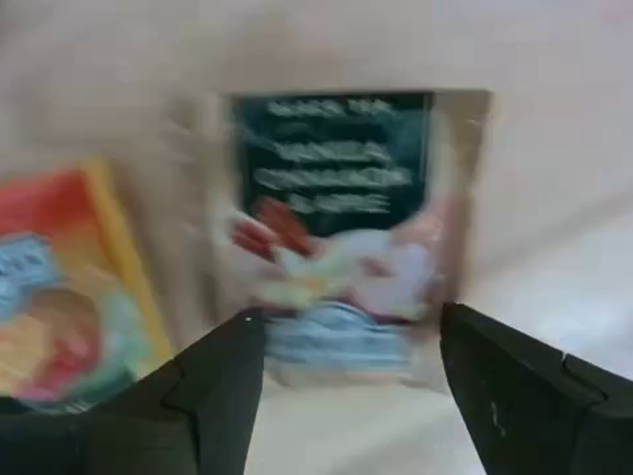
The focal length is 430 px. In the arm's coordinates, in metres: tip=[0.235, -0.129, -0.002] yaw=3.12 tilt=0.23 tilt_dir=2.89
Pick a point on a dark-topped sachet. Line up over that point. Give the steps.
Dark-topped sachet: pixel (339, 238)
Going straight down, the gripper lands at: (348, 316)
Offset right in the picture ≈ -0.004 m
Offset up in the picture ≈ 0.023 m
Picture right, in the arm's axes = (cos(yaw), sin(yaw)) = (cos(3.12), sin(3.12)) = (-1.000, 0.022)
Picture up, in the arm's axes = (-sin(yaw), cos(yaw)) = (-0.022, -1.000)
Move = offset right × picture right + offset up × picture up = -0.004 × (-1.000, 0.022) + 0.023 × (-0.022, -1.000) = (0.003, -0.023) m
New position = tip + move = (0.235, -0.129) + (0.003, -0.023) = (0.238, -0.152) m
Distance to move = √(0.003² + (-0.023)²) = 0.023 m
Already lined up (within 0.02 m)? 0.023 ≥ 0.02, so no
